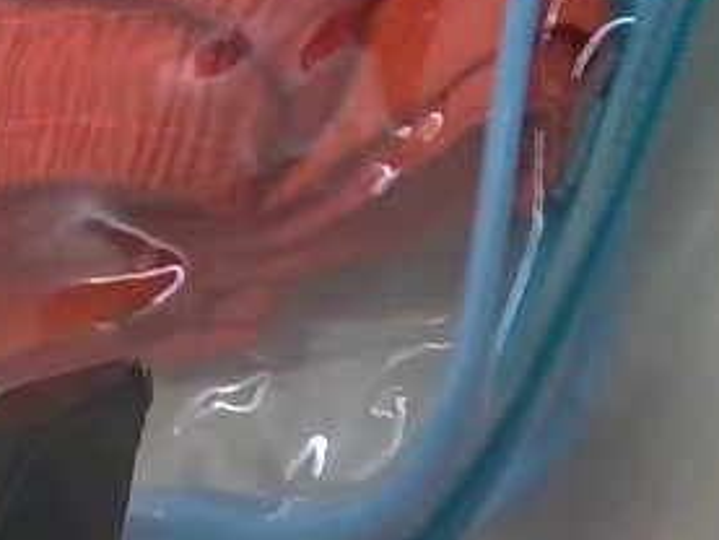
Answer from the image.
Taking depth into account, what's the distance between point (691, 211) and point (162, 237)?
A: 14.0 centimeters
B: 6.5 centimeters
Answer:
B: 6.5 centimeters
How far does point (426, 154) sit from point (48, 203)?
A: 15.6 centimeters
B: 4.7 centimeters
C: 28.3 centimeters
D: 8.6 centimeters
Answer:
B: 4.7 centimeters
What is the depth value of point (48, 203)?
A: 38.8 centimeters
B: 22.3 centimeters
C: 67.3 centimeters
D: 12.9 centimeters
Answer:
D: 12.9 centimeters
